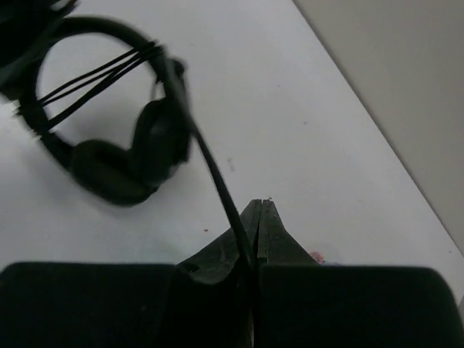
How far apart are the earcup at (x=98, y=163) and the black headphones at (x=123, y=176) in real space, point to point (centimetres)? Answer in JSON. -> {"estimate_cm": 2.7}
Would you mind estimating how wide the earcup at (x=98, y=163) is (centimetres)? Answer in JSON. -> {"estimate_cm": 5.4}
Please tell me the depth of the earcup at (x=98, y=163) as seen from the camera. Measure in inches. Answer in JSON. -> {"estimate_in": 13.2}
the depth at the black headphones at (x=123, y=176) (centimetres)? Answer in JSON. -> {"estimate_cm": 34.3}
